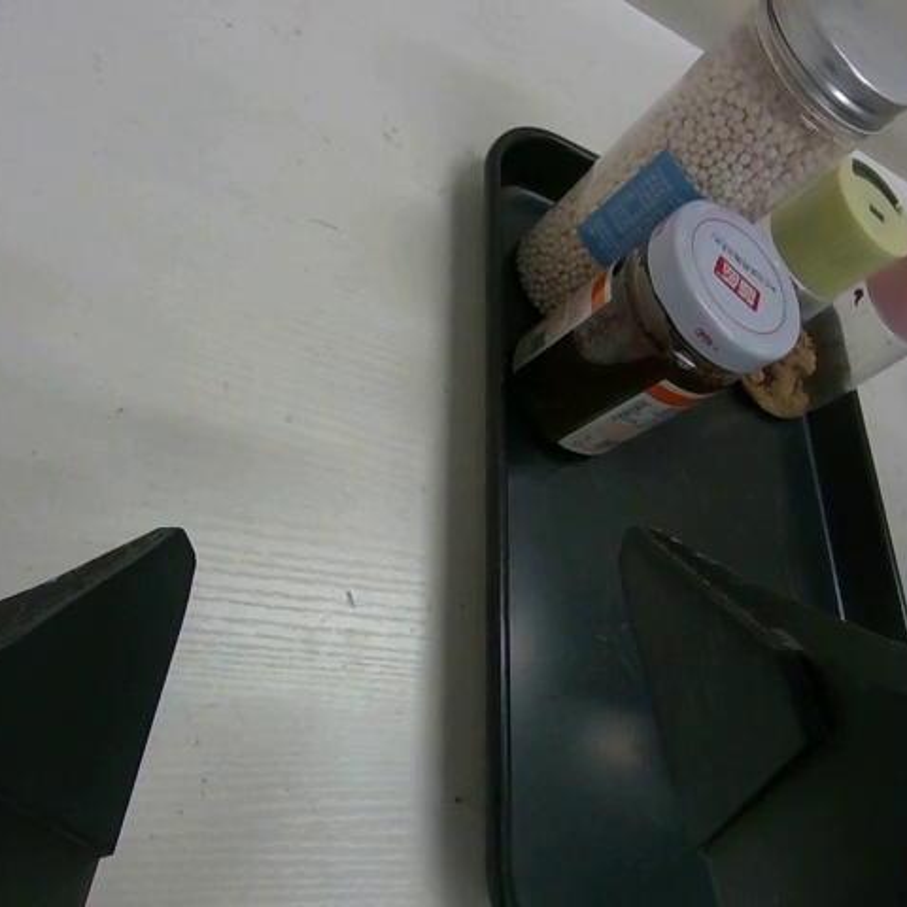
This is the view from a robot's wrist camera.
1. how far left-right is the blue label at (656,189) relative to the hand
(1) left: 8.9 cm (2) right: 8.9 cm
(2) right: 8.9 cm
2. What is the remaining forward travel for the fingers to reach the blue label at (656,189)?
(1) 50.8 cm (2) 28.9 cm (3) 16.5 cm
(3) 16.5 cm
3. Which one is closer to the fingertips here, the tray at (773,499) or the white-lidded jar at (811,76)?
(1) the white-lidded jar (2) the tray
(1) the white-lidded jar
